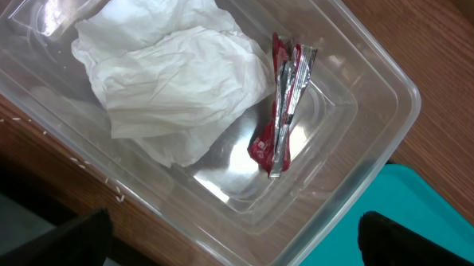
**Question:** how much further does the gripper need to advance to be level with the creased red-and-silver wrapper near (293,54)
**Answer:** 13.3 centimeters along the approach axis.

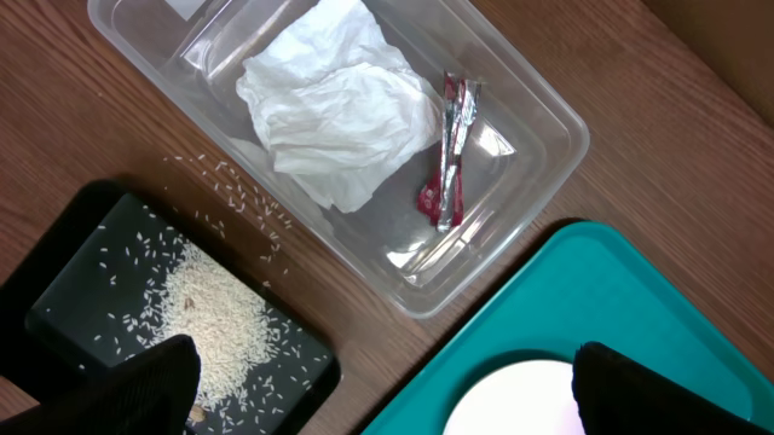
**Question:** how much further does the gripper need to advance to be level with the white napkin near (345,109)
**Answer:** 26.4 centimeters along the approach axis.

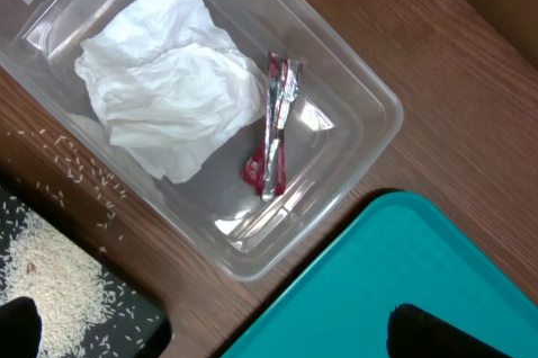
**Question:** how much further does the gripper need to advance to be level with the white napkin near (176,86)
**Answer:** 26.4 centimeters along the approach axis.

